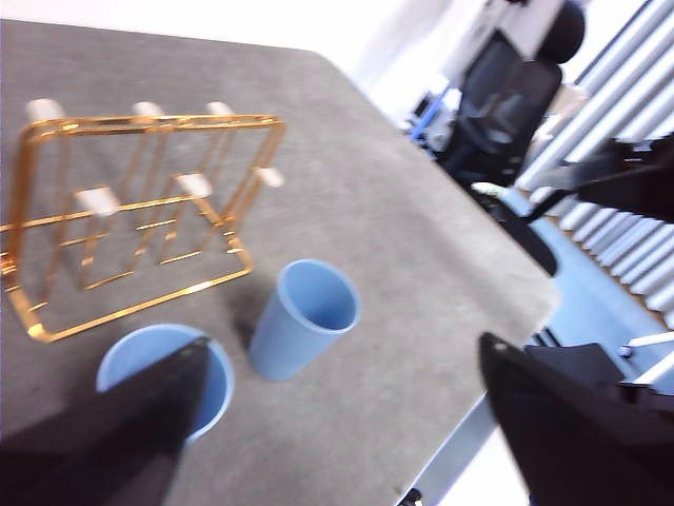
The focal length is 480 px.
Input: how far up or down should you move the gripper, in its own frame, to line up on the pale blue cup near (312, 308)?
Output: Down 15.0 centimetres
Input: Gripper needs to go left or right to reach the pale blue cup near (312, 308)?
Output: Left
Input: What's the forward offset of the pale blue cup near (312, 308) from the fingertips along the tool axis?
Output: About 32.0 centimetres
